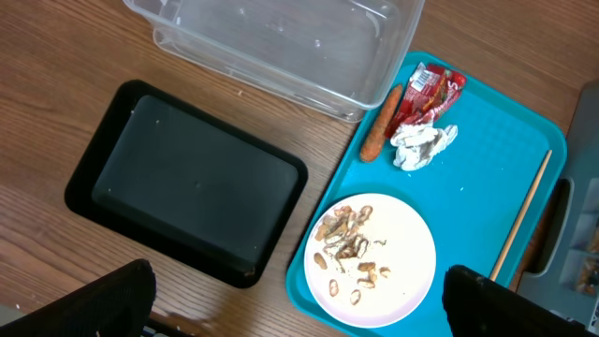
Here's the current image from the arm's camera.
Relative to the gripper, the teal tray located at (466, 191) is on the right.
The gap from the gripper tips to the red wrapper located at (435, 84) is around 427 millimetres.
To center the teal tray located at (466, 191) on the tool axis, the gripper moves 250 millimetres to the right and 158 millimetres down.
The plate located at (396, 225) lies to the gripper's right.
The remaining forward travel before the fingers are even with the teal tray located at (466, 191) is 324 millimetres.
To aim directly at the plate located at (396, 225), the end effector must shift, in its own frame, down.
